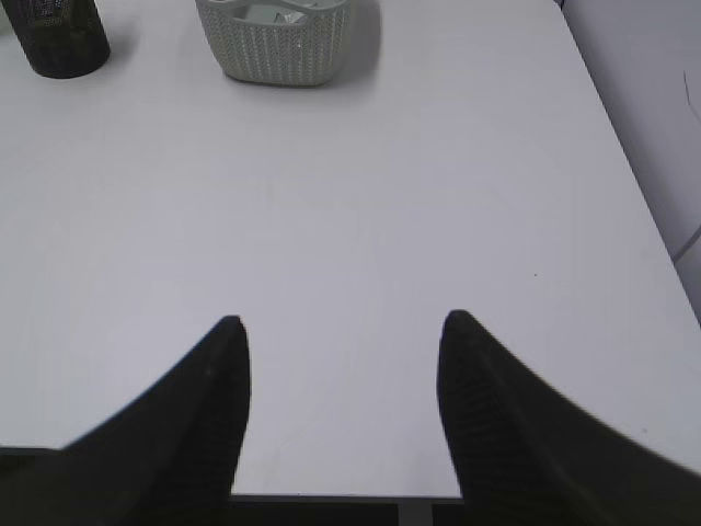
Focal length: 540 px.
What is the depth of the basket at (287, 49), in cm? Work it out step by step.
Real size: about 13.2 cm
Opposite edges: (208, 43), (349, 43)
Apparent size = 349 - 208 = 141 px
Distance from the camera = focal length * real size / apparent size = 540 * 13.2 / 141 = 50.6 cm
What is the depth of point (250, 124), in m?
0.50
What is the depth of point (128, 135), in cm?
48.0
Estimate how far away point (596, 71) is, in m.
0.58
